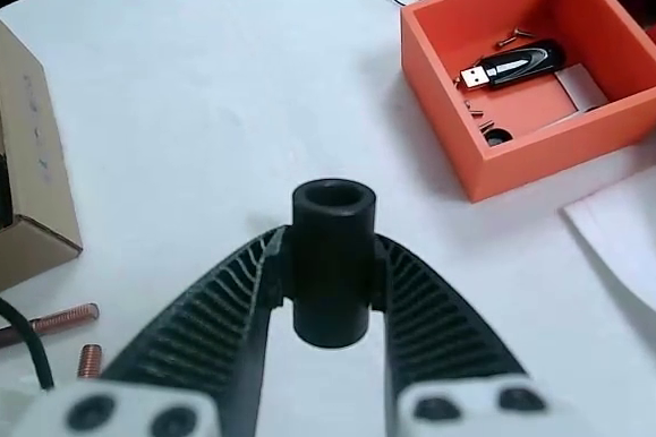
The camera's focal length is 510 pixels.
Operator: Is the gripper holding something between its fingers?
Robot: Yes, it is holding a black hollow cylinder.
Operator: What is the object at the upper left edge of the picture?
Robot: A cardboard box
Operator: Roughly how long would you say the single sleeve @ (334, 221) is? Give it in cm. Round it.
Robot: 5 centimeters
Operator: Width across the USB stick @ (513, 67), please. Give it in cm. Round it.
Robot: 2 centimeters
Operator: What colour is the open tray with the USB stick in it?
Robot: The tray is orange.
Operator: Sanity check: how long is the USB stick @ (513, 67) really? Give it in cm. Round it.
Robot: 6 centimeters
